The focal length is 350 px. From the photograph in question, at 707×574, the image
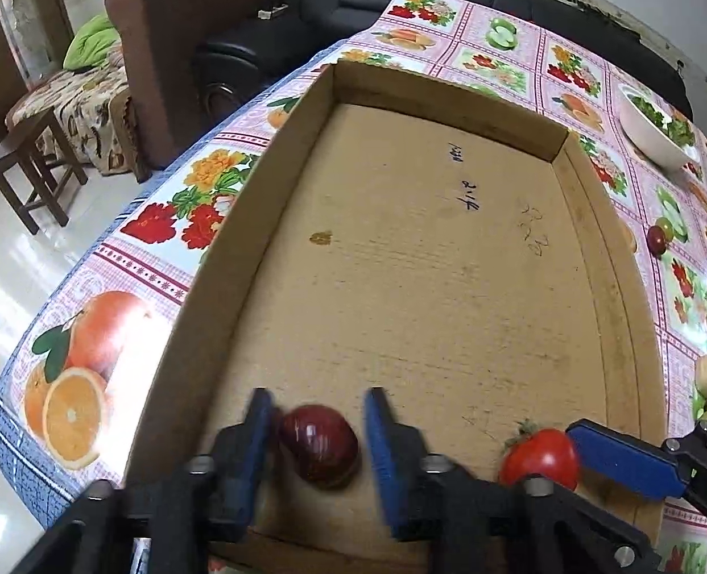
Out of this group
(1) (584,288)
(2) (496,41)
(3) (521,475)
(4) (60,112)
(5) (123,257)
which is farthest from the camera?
(4) (60,112)

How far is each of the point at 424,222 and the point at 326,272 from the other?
0.213 ft

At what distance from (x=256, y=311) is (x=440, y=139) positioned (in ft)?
0.617

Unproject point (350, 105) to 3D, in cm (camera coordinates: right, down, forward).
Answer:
(0.0, -14.7, 25.8)

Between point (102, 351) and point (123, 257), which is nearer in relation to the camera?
point (102, 351)

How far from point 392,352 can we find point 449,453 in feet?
0.160

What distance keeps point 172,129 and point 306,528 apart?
4.637 ft

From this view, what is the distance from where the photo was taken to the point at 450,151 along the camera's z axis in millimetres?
235

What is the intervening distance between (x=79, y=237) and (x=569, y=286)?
162.6cm

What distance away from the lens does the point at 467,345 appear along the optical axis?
0.496 ft

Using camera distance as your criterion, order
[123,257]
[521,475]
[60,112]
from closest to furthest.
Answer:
[521,475] < [123,257] < [60,112]

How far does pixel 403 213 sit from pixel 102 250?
0.573 ft

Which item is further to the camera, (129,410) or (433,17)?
(433,17)

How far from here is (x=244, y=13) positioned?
42.30 inches

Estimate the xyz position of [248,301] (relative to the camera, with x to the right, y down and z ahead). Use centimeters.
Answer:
(-4.7, 0.6, 15.2)

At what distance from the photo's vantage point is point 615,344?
0.505ft

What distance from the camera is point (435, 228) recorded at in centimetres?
18.9

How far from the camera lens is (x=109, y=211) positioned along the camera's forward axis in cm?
123.1

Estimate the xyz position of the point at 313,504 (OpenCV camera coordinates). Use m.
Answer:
(-0.013, 0.079, 0.109)

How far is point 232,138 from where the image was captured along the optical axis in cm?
22.6

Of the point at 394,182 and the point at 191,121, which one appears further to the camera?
the point at 191,121

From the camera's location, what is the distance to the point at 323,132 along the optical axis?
23.2cm

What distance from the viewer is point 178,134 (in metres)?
1.169
